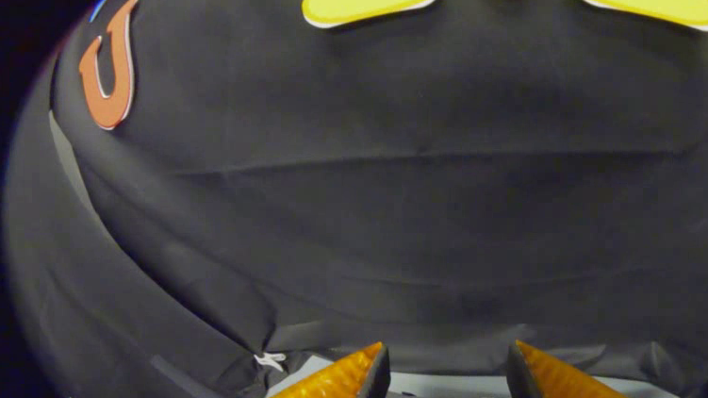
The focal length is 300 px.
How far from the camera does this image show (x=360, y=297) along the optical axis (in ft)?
1.95

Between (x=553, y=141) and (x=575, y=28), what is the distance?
0.418 ft

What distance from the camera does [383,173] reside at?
329 millimetres

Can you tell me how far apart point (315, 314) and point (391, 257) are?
0.44 m

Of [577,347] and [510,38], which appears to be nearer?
[510,38]

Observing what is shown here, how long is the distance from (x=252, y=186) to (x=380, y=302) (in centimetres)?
36.2

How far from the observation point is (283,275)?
625mm

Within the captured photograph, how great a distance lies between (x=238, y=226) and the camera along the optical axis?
1.716 ft

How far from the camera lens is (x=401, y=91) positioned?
0.25 meters

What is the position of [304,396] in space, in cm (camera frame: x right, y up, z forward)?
(-2.8, -8.4, 9.4)

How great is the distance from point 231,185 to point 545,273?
19.55 inches

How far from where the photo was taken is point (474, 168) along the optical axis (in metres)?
0.28

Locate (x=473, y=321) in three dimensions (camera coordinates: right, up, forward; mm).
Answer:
(234, -290, 543)

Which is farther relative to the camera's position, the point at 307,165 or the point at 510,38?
the point at 307,165

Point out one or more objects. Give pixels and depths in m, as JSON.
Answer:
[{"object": "small toy-like washing machine", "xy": [447, 389], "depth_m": 0.640}]

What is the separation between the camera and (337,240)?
1.499 ft

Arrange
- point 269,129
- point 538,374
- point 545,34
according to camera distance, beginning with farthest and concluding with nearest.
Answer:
point 269,129
point 545,34
point 538,374

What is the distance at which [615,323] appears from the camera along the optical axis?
1.310ft
